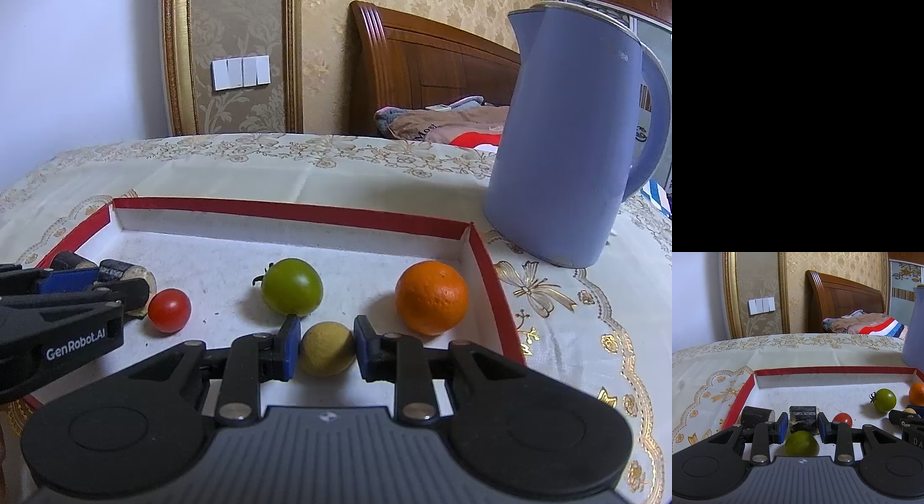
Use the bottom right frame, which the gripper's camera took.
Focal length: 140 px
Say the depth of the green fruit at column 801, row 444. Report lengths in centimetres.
roughly 12.4cm
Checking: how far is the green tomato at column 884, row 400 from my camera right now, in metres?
roughly 0.170m
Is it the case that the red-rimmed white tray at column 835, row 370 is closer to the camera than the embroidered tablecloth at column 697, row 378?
yes
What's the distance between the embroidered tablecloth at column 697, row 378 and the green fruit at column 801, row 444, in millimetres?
roughly 305mm
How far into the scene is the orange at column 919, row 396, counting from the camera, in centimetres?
roughly 16.9cm
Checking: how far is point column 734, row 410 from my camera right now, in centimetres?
roughly 16.5cm
